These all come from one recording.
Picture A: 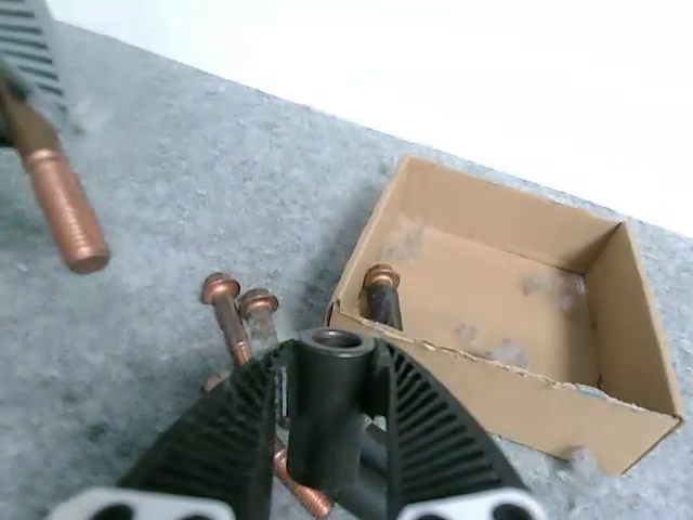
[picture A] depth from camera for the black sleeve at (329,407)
112 millimeters

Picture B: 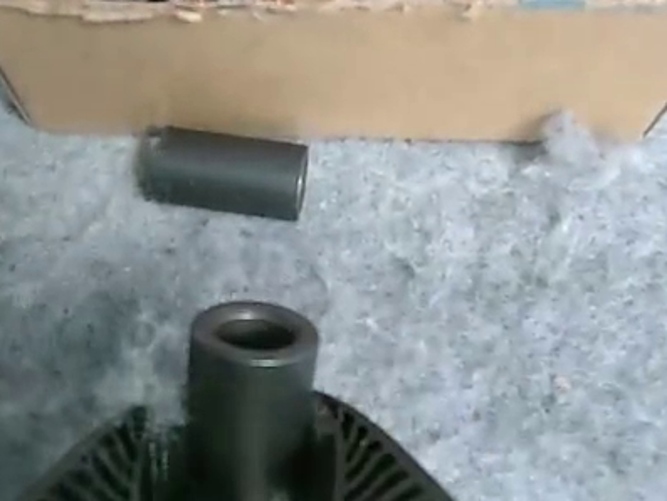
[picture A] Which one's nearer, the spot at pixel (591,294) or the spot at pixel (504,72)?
the spot at pixel (591,294)

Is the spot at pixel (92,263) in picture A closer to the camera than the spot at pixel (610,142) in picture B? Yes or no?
yes

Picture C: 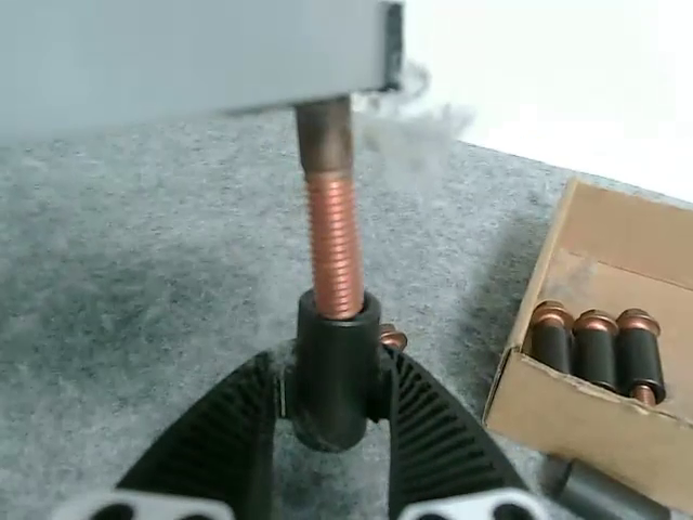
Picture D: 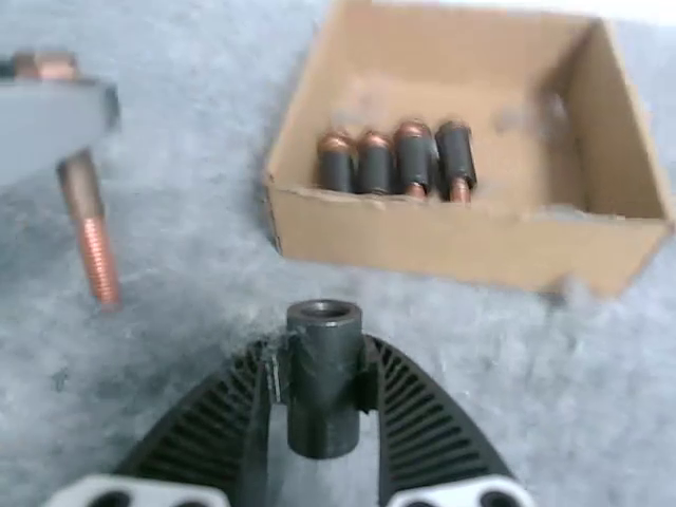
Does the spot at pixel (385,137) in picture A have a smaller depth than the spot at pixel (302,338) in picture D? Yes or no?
no

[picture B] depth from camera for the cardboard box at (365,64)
160 millimeters

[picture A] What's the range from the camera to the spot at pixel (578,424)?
207 millimeters

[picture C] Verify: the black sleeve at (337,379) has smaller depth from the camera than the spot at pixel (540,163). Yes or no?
yes

